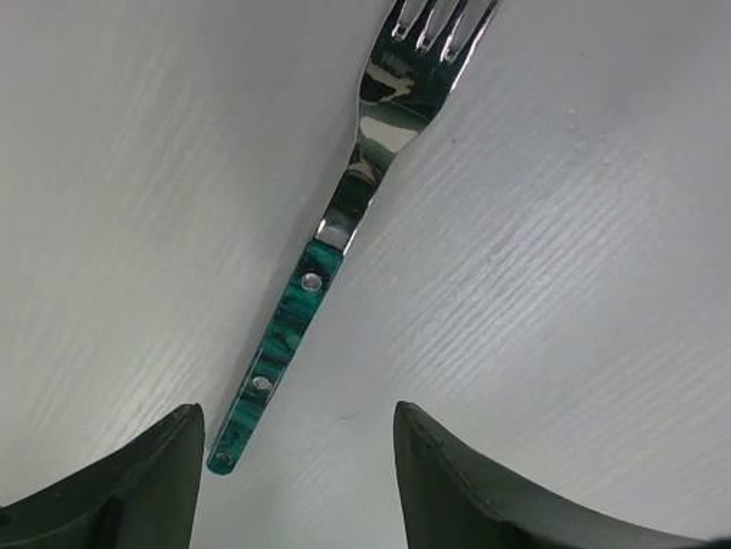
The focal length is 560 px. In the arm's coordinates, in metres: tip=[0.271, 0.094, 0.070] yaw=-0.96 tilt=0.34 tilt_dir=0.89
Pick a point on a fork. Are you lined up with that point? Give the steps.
Fork: at (329, 275)
Going straight down, the gripper lands at: (311, 332)
Gap right in the picture ≈ 0.005 m
Gap up in the picture ≈ 0.022 m
Picture right, in the arm's axes = (cos(yaw), sin(yaw)) = (cos(-0.96), sin(-0.96)) = (0.574, -0.819)
Picture up, in the arm's axes = (-sin(yaw), cos(yaw)) = (0.819, 0.574)
Move = gap right * picture right + gap up * picture up = 0.005 * (0.574, -0.819) + 0.022 * (0.819, 0.574) = (0.021, 0.009) m
Target = tip + move = (0.271, 0.094) + (0.021, 0.009) = (0.292, 0.103) m
Length of the move = sqrt(0.021^2 + 0.009^2) = 0.023 m
Lined up (within 0.02 m)? 0.023 >= 0.02, so no
